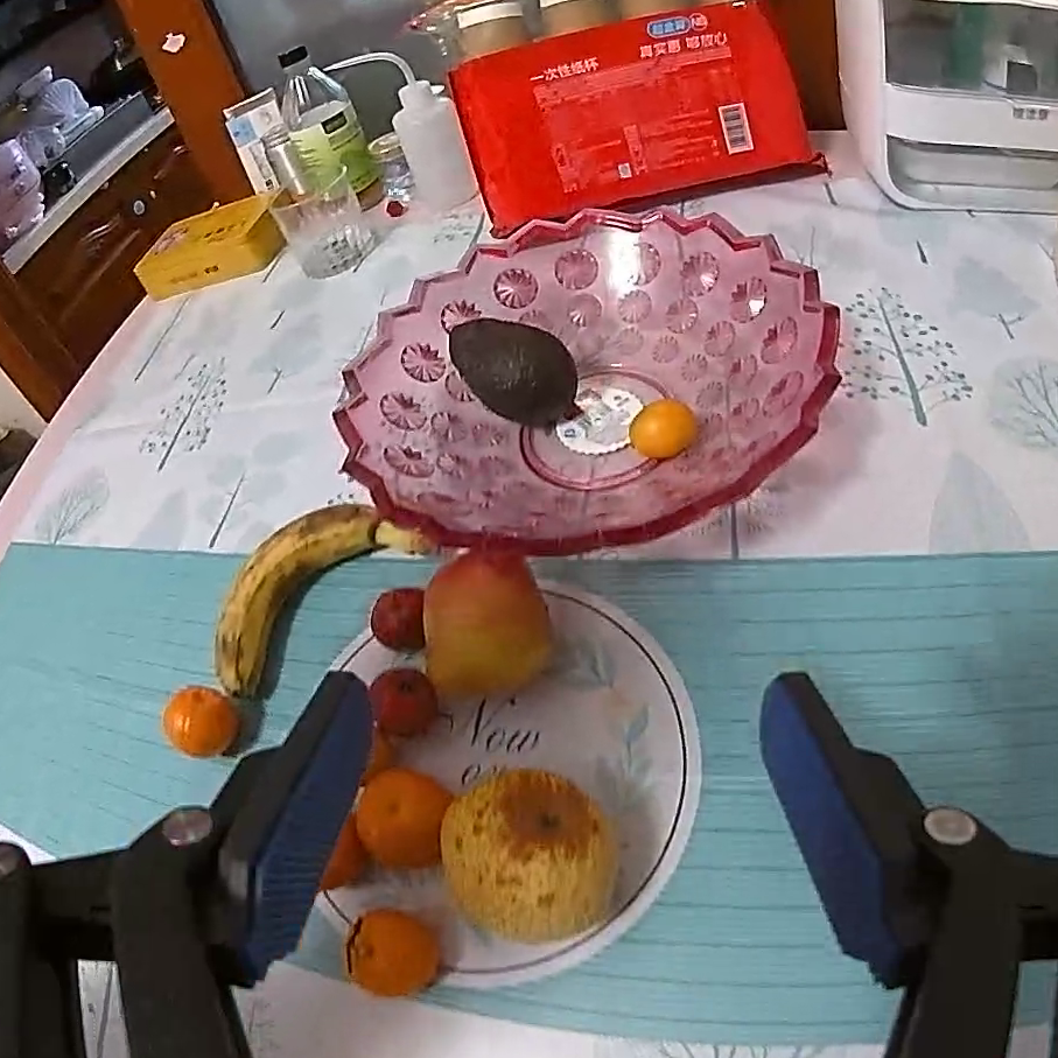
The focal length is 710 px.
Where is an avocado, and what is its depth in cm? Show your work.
Location: (515, 369)
Opposite edges: (458, 370), (577, 376)
Size in the image = √((577 − 458)² + (376 − 370)²) = 119 px
Physical size ≈ 6.8 cm
Distance from the camera = focal length × physical size / size in the image = 710 × 6.8 / 119 = 40.6 cm
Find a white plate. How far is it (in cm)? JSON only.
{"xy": [605, 721], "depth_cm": 31.1}
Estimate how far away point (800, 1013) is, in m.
0.212
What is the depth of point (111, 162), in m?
1.334
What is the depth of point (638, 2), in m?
0.479
